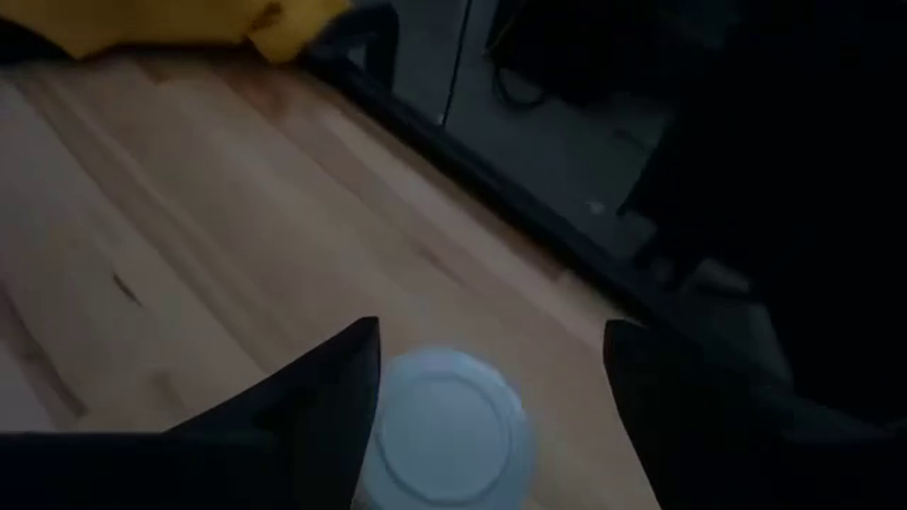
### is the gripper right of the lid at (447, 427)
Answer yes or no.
yes

